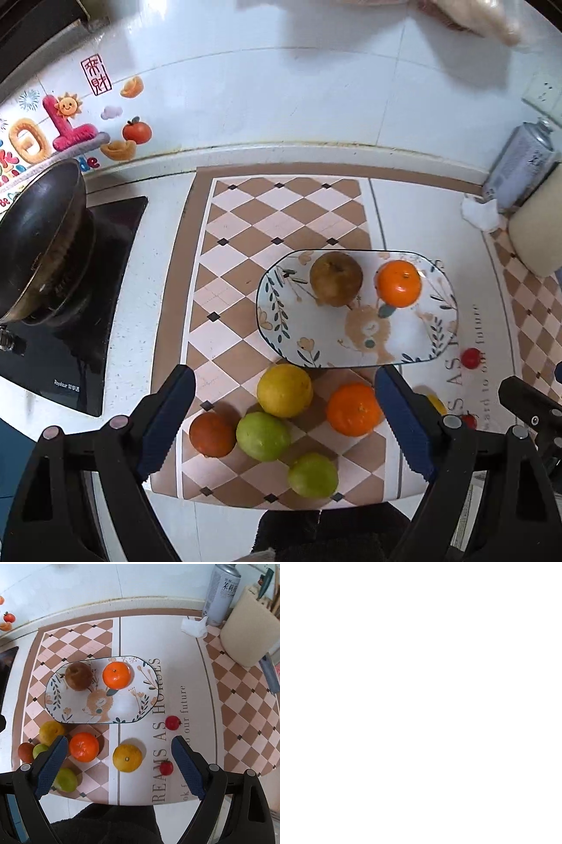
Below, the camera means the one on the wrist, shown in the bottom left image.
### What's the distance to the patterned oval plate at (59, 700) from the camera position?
About 35.3 centimeters

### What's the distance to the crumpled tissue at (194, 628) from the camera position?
About 35.6 centimeters

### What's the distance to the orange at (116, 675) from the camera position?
About 29.8 centimeters

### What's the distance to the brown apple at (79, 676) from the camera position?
About 30.2 centimeters

